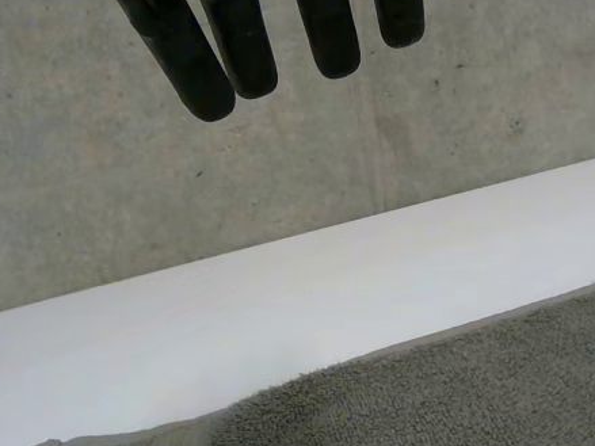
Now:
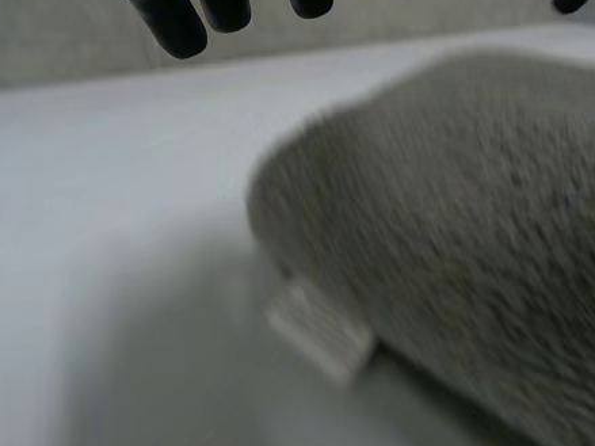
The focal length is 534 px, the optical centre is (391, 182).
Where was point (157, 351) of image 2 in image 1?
out of view
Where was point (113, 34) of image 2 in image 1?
[348, 184]
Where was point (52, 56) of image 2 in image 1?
[302, 208]
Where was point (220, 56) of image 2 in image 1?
[432, 192]
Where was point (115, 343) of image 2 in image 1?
out of view
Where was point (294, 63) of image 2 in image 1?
[501, 194]
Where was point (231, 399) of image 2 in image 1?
out of view
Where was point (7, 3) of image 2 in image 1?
[273, 170]
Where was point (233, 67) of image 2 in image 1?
[448, 203]
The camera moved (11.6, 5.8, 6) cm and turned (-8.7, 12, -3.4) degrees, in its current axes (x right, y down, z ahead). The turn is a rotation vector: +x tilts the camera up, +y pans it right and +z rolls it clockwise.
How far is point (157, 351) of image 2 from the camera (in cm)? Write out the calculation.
Match in image 1: out of view, so can't triangulate
Depth ~ 19.5 cm
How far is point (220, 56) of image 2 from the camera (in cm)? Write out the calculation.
Match in image 1: (432, 192)
Lens distortion: small
With the camera's turn undone = (432, 192) rotated by (8.7, -12, 3.4) degrees = (321, 109)
Disparity in x = 321 - 220 = 101 px
Pixels from centre = 321 - 391 = -70 px
Depth = (focal length * move right - pixels from centre * move ahead) / disparity = (534 * 11.6 - (-70) * 6) / 101 = (6194.4 - (-420)) / 101 = 6614.4 / 101 = 65.5 cm
